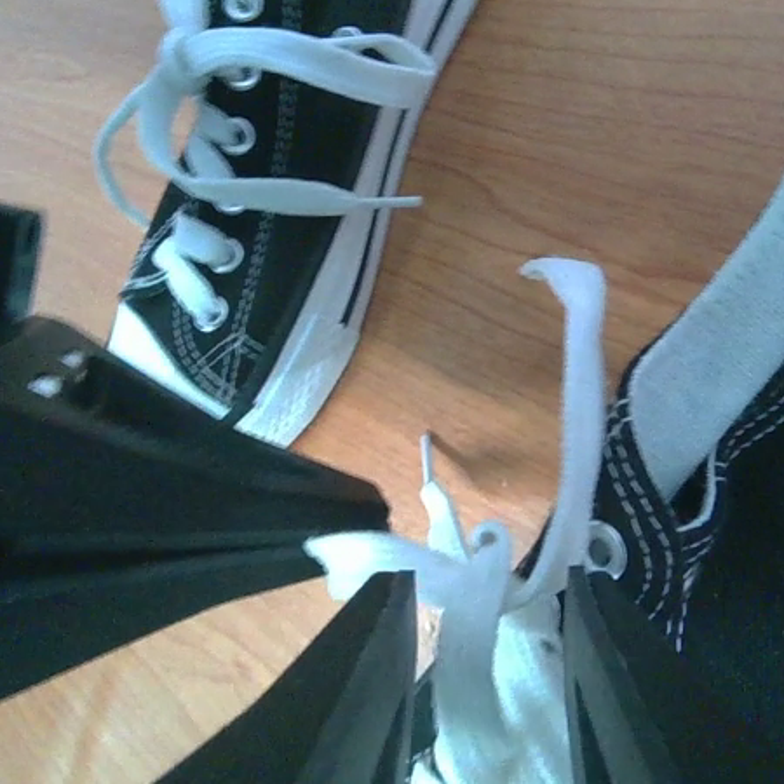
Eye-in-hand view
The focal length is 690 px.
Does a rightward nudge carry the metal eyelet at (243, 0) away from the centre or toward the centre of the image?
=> Toward the centre.
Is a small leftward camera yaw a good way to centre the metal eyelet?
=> Yes.
